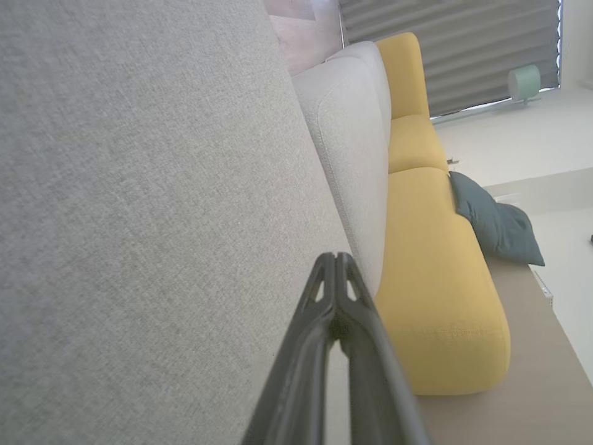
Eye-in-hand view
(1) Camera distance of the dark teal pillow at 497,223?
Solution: 46.6 in, roughly.
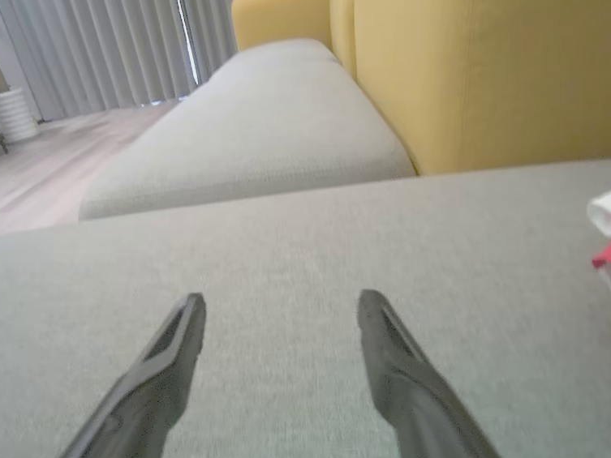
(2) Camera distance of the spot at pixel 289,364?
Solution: 7.9 in, roughly.
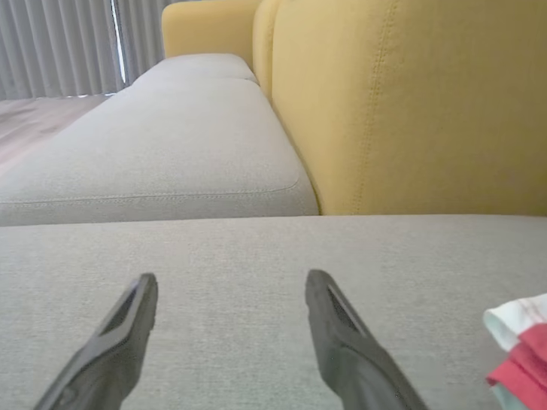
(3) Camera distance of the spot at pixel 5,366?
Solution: 7.4 in, roughly.
